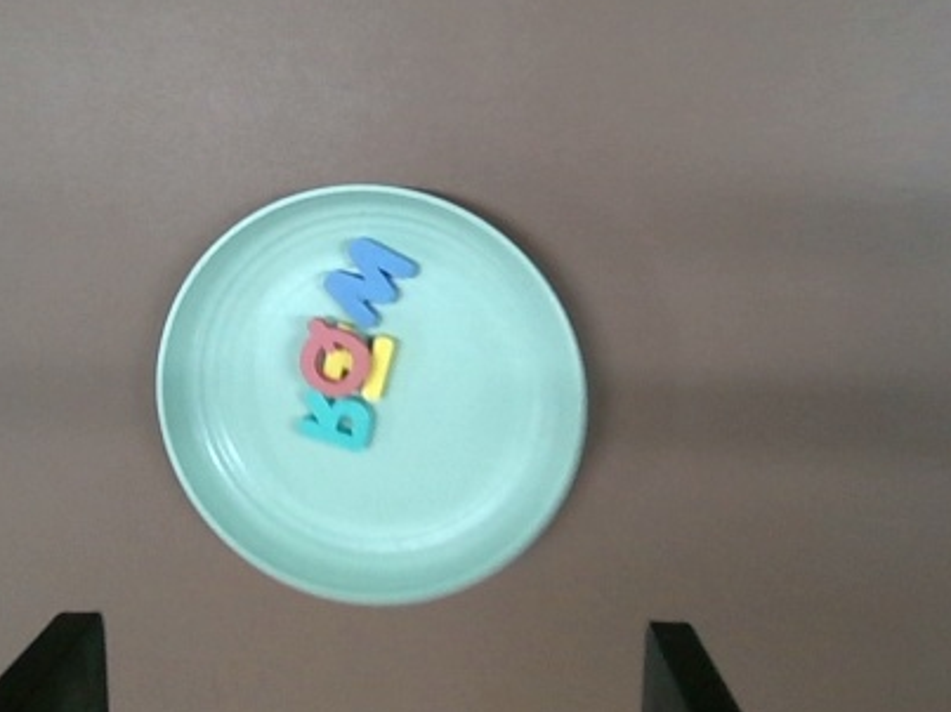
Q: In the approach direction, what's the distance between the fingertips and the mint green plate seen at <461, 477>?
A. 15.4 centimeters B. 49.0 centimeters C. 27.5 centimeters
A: C
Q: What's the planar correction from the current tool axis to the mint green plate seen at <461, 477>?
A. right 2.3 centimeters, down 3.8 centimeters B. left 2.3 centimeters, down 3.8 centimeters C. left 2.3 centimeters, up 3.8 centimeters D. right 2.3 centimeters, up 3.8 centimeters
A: A
